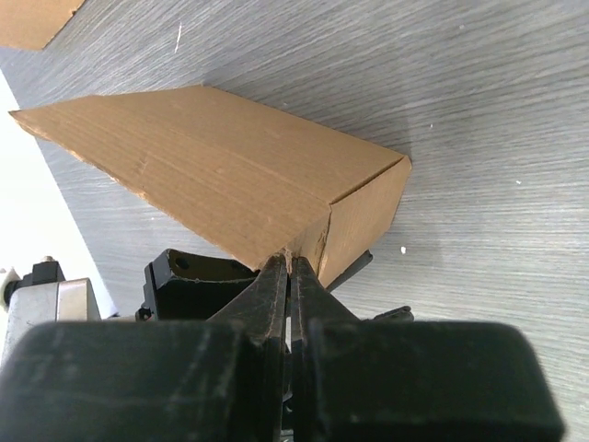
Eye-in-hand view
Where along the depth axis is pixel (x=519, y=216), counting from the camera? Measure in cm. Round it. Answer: Its depth is about 19 cm.
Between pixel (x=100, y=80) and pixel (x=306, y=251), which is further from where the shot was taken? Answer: I'd go with pixel (x=100, y=80).
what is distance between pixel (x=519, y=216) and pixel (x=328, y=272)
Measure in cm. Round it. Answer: It comes to 11 cm.
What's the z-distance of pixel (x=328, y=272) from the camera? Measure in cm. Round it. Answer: Somewhere near 18 cm.
